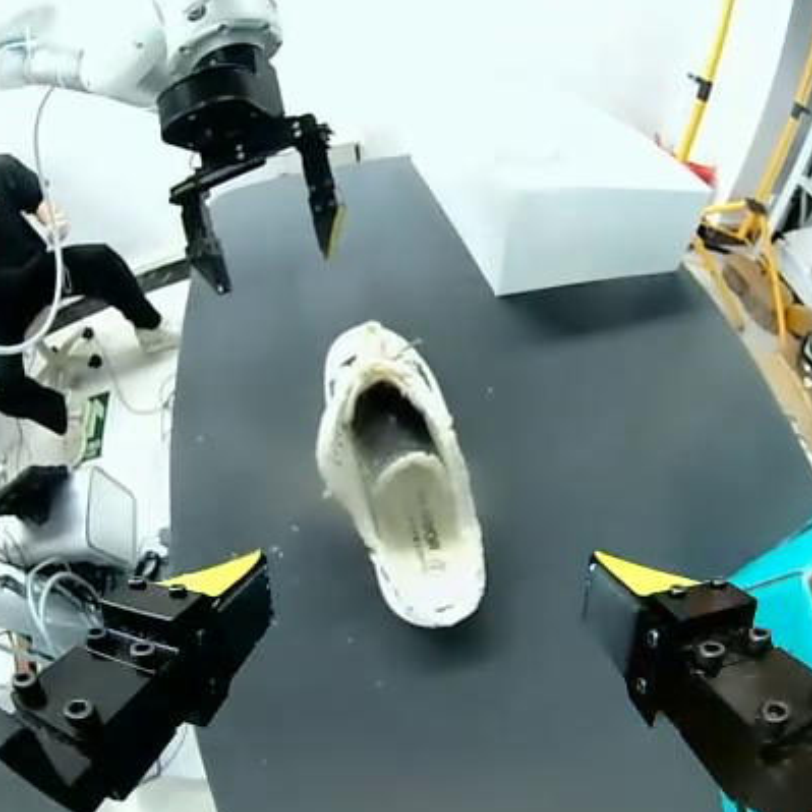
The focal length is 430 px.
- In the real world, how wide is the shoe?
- It's about 3.4 in across.
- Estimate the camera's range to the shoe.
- It's about 10.8 in away.
